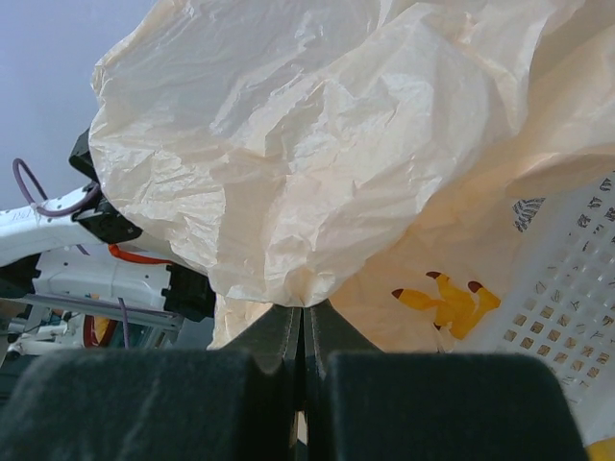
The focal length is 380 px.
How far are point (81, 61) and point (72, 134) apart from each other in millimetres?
148

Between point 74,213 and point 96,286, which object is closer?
point 74,213

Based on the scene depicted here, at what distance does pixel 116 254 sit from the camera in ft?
1.979

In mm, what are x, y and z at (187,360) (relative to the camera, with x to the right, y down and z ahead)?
(-11, 11, 33)

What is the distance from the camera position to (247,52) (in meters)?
0.157

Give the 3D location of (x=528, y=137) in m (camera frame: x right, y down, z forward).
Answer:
(0.082, -0.036, 0.138)

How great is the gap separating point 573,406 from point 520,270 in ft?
0.356

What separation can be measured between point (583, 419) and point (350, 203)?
0.240 m

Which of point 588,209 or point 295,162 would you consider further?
point 588,209

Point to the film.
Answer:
(304, 245)

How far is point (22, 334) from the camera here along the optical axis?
112.2cm

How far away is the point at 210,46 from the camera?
0.158 m

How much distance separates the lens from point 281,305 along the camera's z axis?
0.353ft

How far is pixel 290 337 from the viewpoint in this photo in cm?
8.5

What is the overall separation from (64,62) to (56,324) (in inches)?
31.39

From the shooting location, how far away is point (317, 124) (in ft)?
0.452

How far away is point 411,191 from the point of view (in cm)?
11.2

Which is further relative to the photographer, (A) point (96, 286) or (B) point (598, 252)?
(A) point (96, 286)
